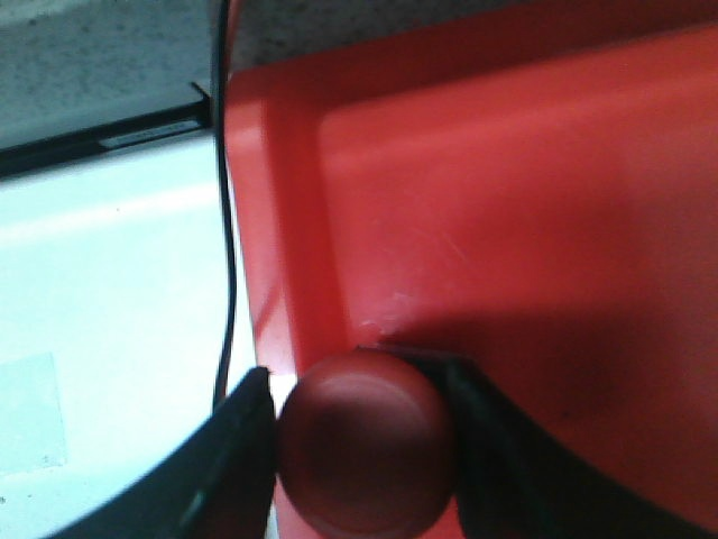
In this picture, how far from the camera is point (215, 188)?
20.2cm
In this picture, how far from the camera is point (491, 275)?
18.2cm
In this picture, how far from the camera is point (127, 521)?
6.5cm
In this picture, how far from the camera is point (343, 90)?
18.2cm
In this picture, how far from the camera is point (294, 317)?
16.1cm
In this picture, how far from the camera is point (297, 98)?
17.6cm
